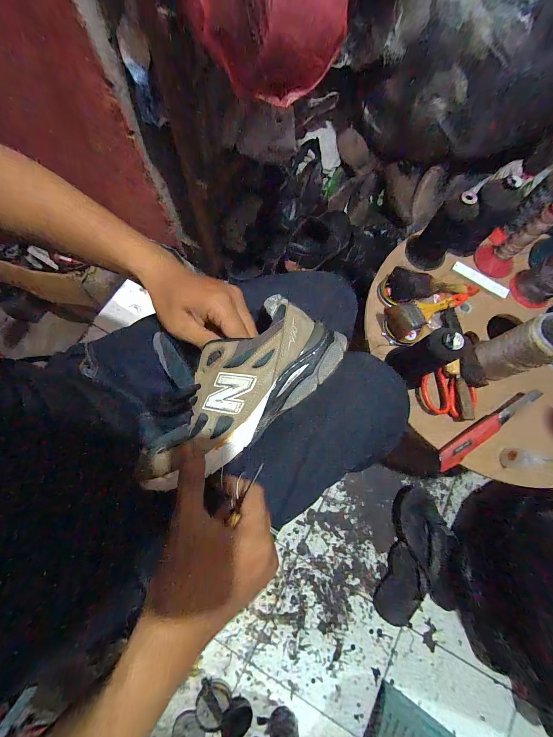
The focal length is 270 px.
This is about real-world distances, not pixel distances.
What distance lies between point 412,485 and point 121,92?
1.053m

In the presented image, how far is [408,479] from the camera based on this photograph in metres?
0.738

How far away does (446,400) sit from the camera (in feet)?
1.528

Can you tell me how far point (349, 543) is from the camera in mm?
698

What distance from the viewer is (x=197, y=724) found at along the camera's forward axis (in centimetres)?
56.7

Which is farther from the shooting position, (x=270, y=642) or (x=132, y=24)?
(x=270, y=642)

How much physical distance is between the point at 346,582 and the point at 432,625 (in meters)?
0.220

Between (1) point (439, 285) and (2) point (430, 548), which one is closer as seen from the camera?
(1) point (439, 285)

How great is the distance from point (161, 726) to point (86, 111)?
126.7 cm

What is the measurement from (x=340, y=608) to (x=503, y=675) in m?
0.387

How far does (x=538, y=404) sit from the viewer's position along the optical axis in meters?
0.471

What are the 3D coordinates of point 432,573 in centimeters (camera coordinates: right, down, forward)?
(37.9, 50.1, 66.3)

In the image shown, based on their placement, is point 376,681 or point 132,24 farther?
point 376,681

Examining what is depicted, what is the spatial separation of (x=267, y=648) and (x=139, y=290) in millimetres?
1004

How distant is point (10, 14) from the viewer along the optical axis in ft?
1.326

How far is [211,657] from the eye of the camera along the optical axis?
0.616 m

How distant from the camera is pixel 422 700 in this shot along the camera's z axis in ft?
1.983

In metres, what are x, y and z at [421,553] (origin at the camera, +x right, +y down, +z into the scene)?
(0.359, 0.460, 0.674)

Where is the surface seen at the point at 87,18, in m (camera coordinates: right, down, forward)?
(-0.272, -0.502, 0.388)

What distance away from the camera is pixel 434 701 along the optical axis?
0.609 metres

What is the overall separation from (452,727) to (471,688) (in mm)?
86
